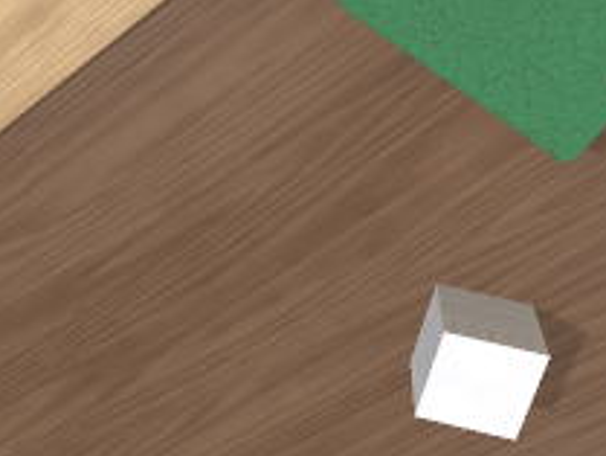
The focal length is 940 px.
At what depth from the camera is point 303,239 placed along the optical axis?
1.408 feet

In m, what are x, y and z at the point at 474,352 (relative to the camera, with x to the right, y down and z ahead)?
(0.070, 0.052, 0.398)

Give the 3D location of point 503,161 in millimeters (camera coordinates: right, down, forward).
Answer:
(83, -28, 409)

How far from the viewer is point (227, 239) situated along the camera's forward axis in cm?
43.1

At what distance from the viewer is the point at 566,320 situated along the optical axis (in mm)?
438

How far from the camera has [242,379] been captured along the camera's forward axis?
1.515 ft

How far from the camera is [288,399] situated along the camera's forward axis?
0.47 meters

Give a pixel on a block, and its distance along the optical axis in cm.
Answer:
(476,361), 40.0 cm

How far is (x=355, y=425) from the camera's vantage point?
46.9 cm

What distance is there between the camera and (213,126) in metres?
0.41

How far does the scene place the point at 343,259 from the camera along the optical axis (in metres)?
0.43
